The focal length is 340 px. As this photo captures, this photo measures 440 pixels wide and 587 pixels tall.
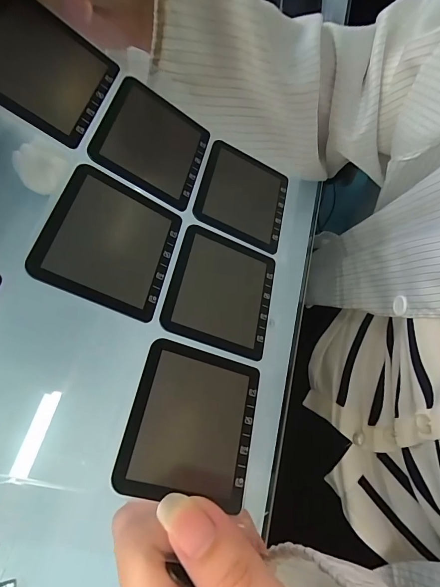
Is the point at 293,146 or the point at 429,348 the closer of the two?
the point at 429,348

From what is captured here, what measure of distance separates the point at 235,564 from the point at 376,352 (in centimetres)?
27.8

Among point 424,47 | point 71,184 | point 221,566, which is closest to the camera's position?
point 221,566

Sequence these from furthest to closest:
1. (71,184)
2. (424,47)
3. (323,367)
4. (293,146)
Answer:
1. (323,367)
2. (293,146)
3. (424,47)
4. (71,184)

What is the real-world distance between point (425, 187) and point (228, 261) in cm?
19.3

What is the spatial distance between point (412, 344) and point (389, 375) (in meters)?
0.053

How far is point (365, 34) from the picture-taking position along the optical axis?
0.925ft

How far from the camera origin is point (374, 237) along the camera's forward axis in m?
0.327

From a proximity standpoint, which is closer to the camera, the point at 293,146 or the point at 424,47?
the point at 424,47

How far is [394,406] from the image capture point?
0.299 meters

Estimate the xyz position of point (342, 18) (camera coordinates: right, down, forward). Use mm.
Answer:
(179, -402, 495)

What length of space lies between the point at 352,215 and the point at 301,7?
0.537m

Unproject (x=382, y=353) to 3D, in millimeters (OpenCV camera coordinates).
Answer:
(160, 59, 333)

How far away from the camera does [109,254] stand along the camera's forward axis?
0.508ft

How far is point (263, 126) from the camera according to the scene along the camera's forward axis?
11.28 inches

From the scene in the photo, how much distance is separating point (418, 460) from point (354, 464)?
0.059m

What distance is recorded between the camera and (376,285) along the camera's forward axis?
32.1 centimetres

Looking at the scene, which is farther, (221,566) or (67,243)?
(67,243)

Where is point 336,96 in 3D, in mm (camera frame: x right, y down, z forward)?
(93, -158, 272)

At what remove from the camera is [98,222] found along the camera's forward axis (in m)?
0.151

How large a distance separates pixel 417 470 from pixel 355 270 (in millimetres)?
186

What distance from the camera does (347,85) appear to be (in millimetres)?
273

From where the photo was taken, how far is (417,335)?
0.883 feet
